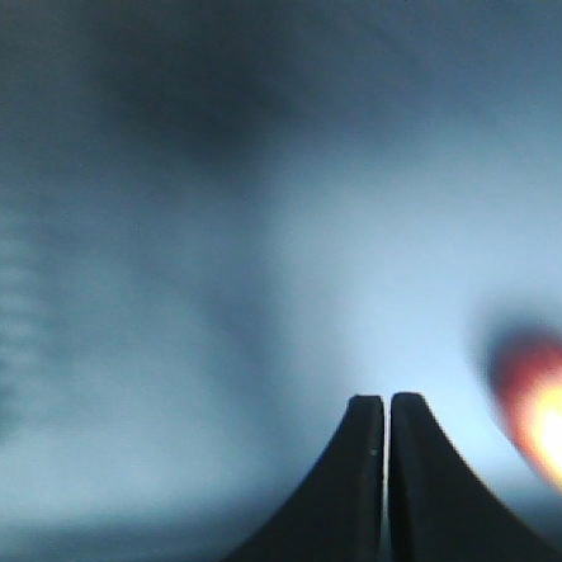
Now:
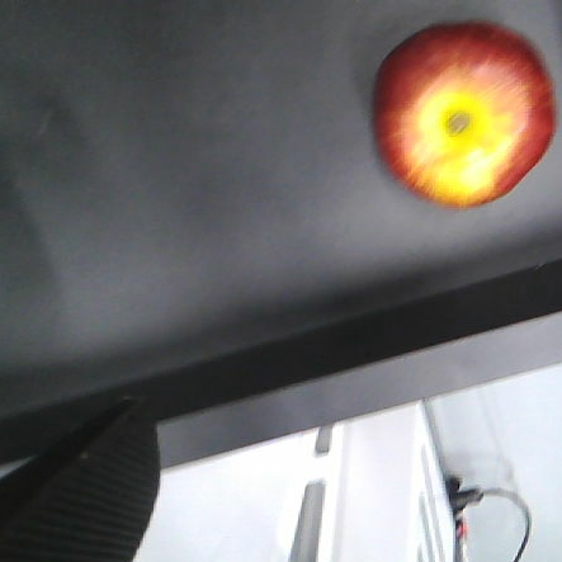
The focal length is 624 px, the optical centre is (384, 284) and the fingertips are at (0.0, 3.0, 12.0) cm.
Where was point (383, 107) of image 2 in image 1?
[511, 386]
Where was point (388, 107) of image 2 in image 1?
[516, 388]
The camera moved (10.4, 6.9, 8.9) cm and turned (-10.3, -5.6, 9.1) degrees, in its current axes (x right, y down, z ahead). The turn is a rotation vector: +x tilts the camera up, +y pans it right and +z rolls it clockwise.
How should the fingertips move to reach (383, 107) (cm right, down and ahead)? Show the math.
In image 1: (511, 386)
Lens distortion: small
Without the rotation = (511, 386) rotated by (10.3, 5.6, -9.1) degrees = (580, 248)
Disparity in x = 580 - 383 = 197 px
Pixels from centre = 580 - 384 = 196 px
Depth = (focal length × move right - pixels from centre × move ahead) / disparity = (624 × 10.4 - 196 × 8.9) / 197 = (6489.6 - 1744.4) / 197 = 4745.2 / 197 = 24.1 cm
Right of the camera = (x - centre x) × depth / focal length = (383 - 384) × 24.1 / 624 = 0.0 cm
Down from the camera = (y - centre y) × depth / focal length = (107 - 284) × 24.1 / 624 = -6.8 cm
From the fingertips = (right, down, depth) - fingertips = (0.0, -6.8, 24.1) - (0.0, 3.0, 12.0) = (0.0, -9.8, 12.1) cm
Between the fingers? no
